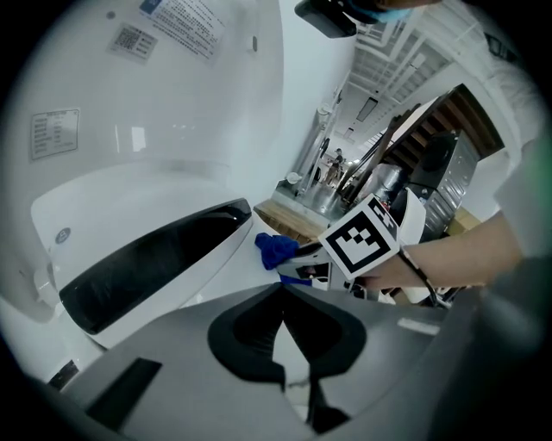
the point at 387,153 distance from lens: 210.1 centimetres
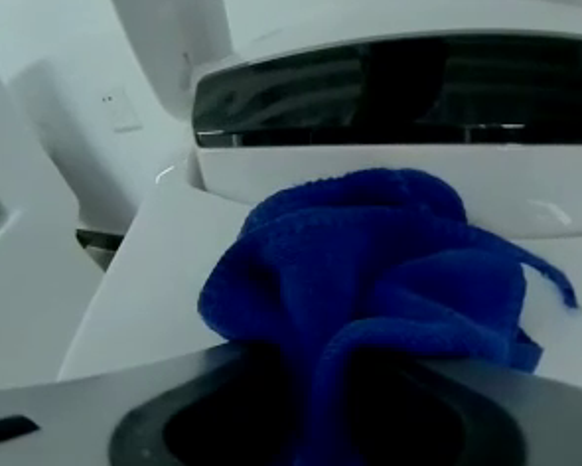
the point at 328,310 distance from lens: 9.8 centimetres
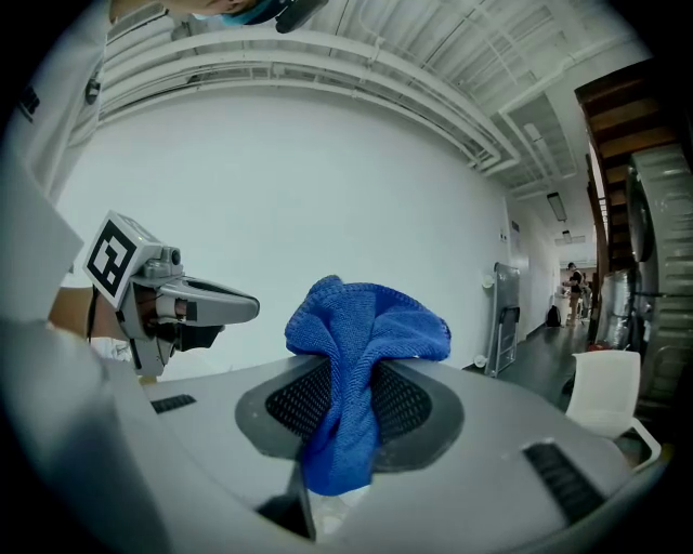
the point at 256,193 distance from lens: 80.5 centimetres
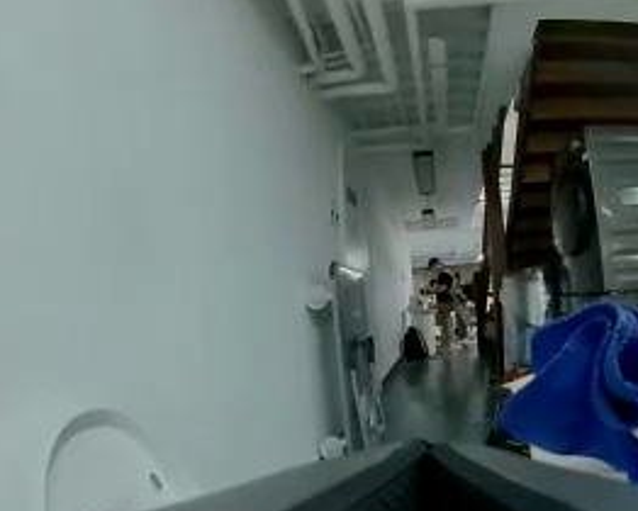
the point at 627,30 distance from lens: 150.1 centimetres
